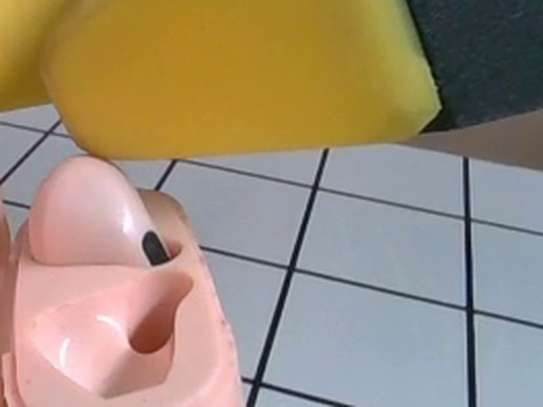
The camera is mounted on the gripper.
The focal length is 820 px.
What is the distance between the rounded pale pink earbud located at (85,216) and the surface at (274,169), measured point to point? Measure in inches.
20.2
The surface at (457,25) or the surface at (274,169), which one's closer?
surface at (457,25)
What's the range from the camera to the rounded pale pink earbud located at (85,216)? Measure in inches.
3.2
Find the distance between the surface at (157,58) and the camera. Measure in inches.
3.3
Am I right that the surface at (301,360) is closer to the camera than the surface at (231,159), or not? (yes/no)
yes
